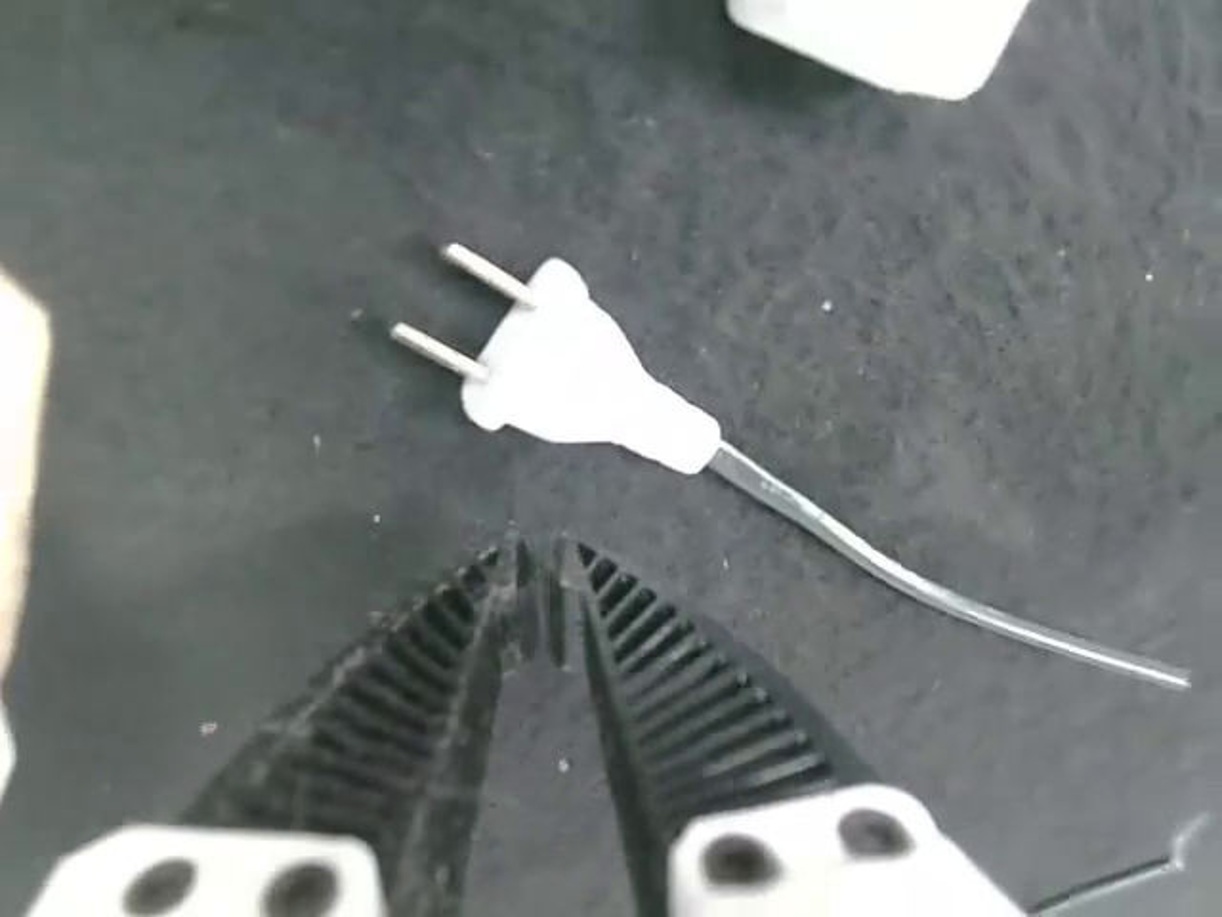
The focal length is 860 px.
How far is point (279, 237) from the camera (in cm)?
11.1
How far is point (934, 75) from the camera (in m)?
0.10
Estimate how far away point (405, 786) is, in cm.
8.6
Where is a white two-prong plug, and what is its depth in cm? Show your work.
Pixel: (558, 373)
Edge pixels: (501, 427), (613, 320)
Apparent span = √((613 − 501)² + (427 − 320)²) = 155 px
True span ≈ 2.3 cm
Distance from the camera = focal length × true span / apparent span = 860 × 2.3 / 155 = 12.8 cm
